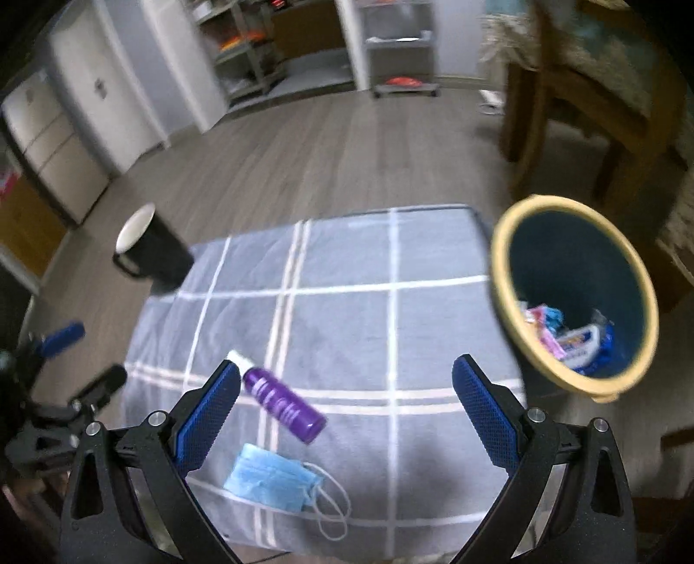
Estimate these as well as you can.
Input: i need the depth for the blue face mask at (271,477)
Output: 7.2 in
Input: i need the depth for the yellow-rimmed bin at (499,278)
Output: 9.1 in
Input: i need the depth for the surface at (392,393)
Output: 9.1 in
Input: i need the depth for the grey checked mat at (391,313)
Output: 10.8 in
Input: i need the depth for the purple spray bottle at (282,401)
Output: 8.5 in
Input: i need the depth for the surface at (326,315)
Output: 11.3 in
